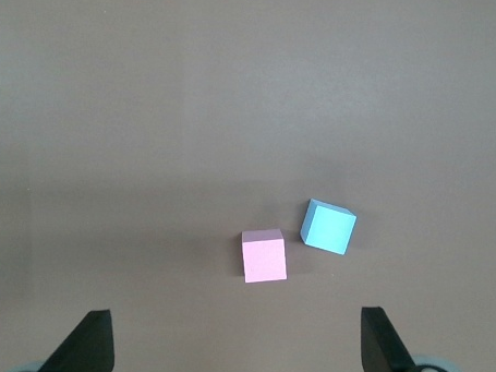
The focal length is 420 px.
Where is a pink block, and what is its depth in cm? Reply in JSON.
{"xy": [264, 247], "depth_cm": 60.6}
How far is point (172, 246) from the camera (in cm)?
66.1
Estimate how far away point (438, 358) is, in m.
0.69
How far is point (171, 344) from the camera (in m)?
0.67
